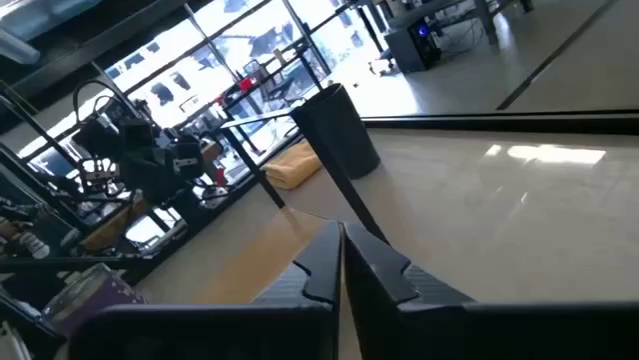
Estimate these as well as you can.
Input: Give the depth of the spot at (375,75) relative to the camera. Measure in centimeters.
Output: 457.2 centimeters
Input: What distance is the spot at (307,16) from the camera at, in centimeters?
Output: 491.8 centimeters
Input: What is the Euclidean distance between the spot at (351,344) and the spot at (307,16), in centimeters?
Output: 533.2 centimeters
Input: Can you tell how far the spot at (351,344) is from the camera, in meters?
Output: 0.272 meters
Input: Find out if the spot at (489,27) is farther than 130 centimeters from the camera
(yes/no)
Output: yes
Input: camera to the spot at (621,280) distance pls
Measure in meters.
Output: 0.202 meters
